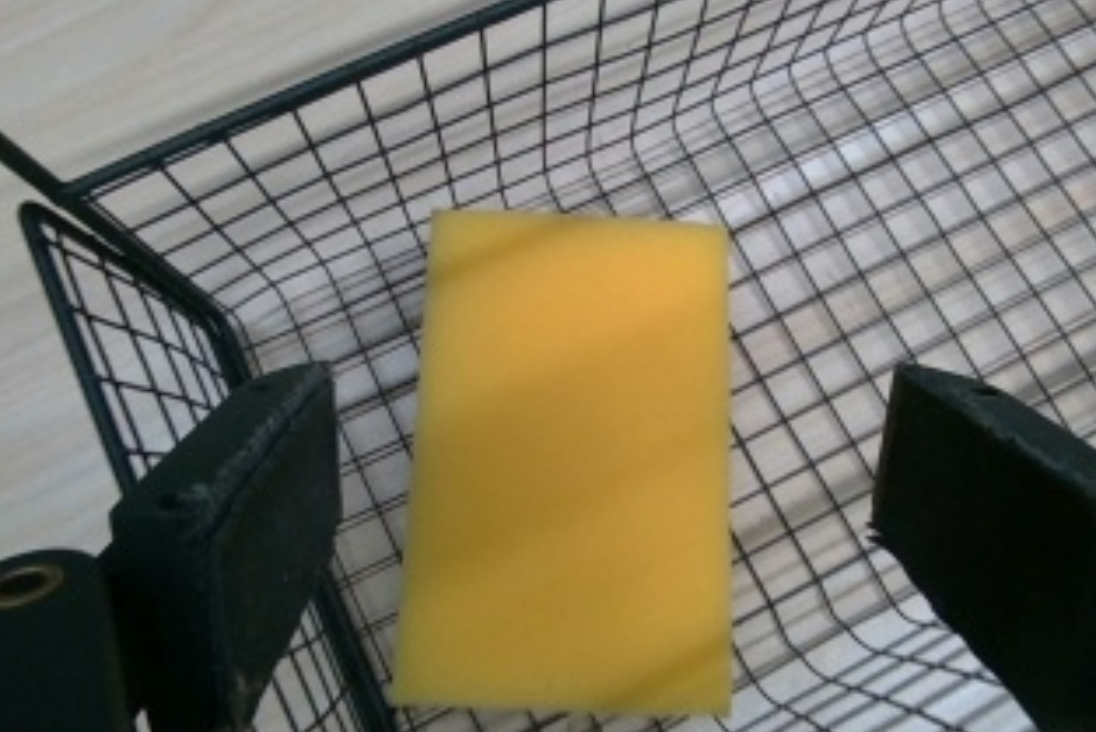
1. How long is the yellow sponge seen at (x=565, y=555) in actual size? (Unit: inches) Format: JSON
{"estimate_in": 4.2}
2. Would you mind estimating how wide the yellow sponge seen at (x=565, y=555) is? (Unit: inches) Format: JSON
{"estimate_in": 2.6}
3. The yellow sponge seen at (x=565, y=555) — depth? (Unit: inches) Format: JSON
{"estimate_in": 6.2}
